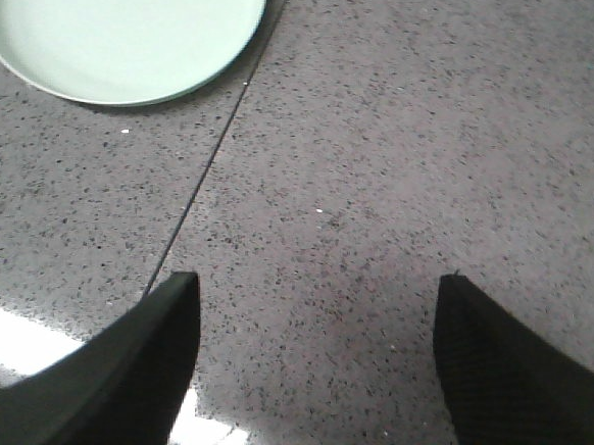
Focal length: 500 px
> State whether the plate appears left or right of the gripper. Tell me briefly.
Left, no doubt.
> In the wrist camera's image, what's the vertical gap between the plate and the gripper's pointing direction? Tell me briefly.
It's 4.4 centimeters up.
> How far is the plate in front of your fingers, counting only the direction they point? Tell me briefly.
24.9 centimeters.
